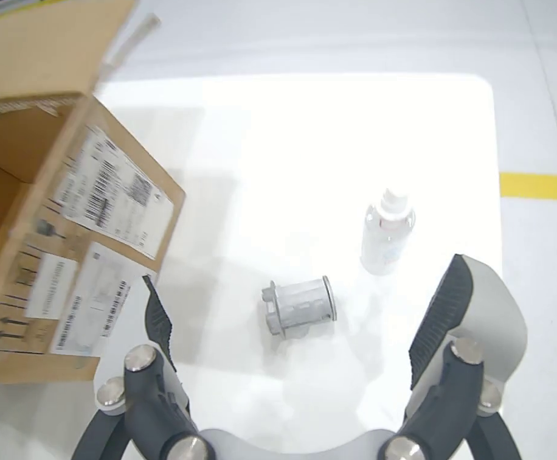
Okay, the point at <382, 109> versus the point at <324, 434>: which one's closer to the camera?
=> the point at <324, 434>
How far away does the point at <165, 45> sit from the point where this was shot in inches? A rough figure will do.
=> 65 inches
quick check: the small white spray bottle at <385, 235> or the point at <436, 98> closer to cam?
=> the small white spray bottle at <385, 235>
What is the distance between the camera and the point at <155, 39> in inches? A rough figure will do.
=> 67 inches
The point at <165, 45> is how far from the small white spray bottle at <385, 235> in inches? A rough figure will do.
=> 74 inches
